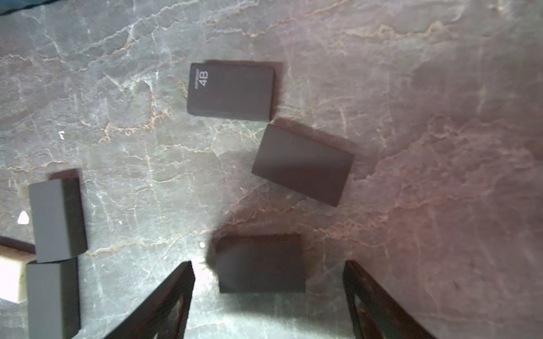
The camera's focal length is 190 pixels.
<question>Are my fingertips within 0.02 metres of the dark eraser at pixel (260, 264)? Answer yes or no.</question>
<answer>yes</answer>
